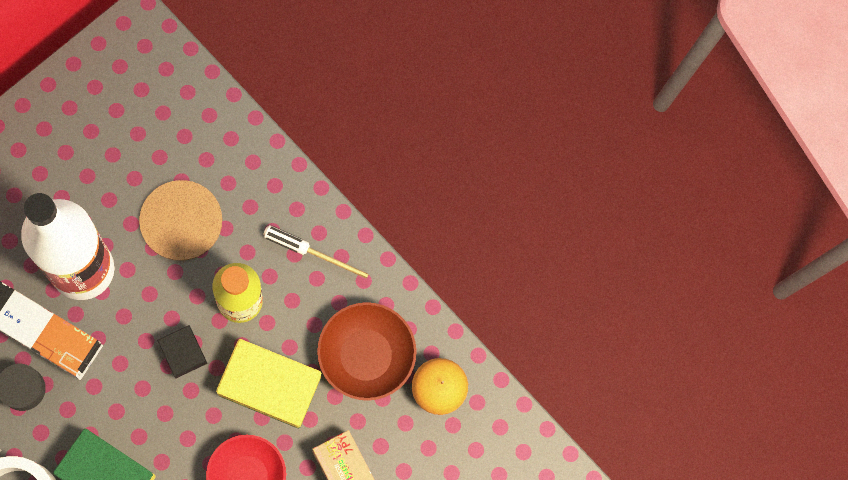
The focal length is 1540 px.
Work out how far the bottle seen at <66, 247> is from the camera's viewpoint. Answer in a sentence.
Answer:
The image puts the bottle seen at <66, 247> at a depth of 1.61 meters.
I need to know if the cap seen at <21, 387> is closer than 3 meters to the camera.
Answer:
Yep
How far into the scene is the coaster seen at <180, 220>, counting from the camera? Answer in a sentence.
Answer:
The coaster seen at <180, 220> is at a depth of 1.84 meters.
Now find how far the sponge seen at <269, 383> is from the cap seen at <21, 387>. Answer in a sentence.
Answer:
The sponge seen at <269, 383> lies at a distance from the cap seen at <21, 387> of about 0.28 meters.
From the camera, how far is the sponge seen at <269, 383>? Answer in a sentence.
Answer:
The distance between the lens and the sponge seen at <269, 383> is 1.78 meters.
